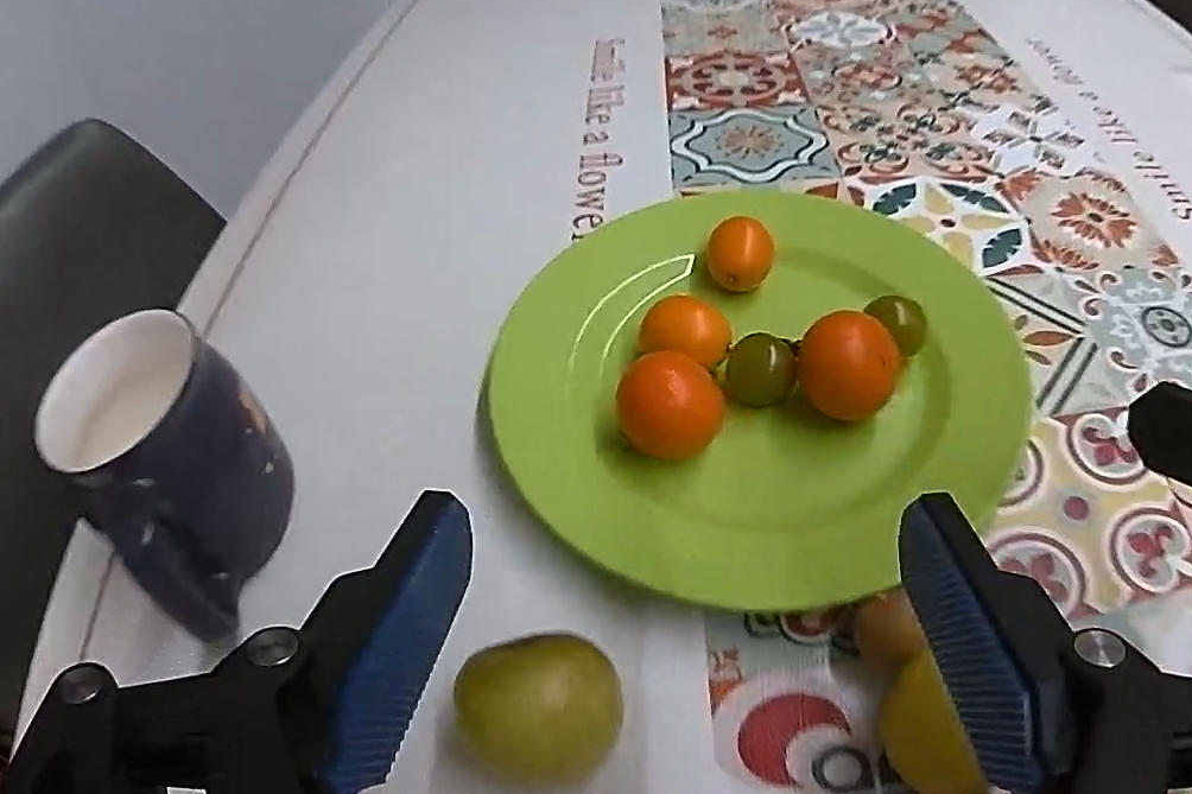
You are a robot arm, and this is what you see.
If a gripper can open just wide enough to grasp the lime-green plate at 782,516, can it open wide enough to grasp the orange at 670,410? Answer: yes
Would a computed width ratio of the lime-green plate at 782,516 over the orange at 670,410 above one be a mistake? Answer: no
